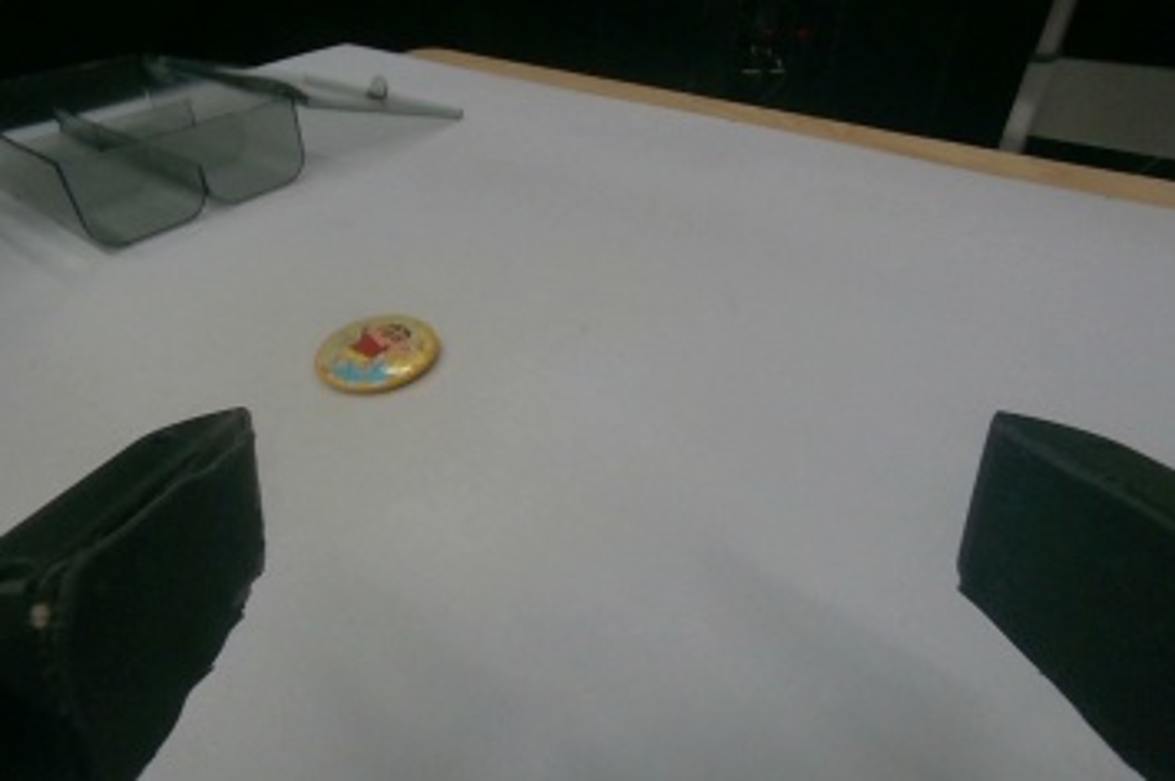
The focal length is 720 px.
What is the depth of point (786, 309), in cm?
28.0
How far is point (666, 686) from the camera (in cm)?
16.1
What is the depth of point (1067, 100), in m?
1.256
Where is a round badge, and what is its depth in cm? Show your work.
Pixel: (378, 355)
Endpoints: (316, 369), (438, 339)
Apparent size = sqrt((438 - 316)**2 + (369 - 339)**2) = 126 px
True size ~ 4.5 cm
Distance from the camera = focal length * true size / apparent size = 720 * 4.5 / 126 = 25.7 cm
